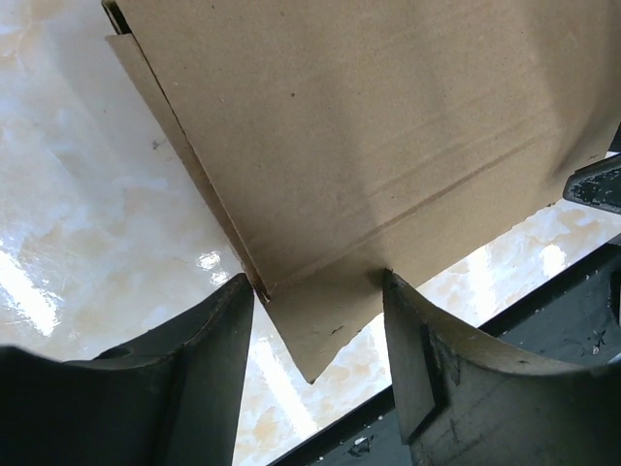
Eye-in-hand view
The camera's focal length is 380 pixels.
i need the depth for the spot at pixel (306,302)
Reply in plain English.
The spot at pixel (306,302) is at a depth of 141 mm.
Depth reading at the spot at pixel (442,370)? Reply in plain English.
From where the picture was taken, the spot at pixel (442,370) is about 73 mm away.
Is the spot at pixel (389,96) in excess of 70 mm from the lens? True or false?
True
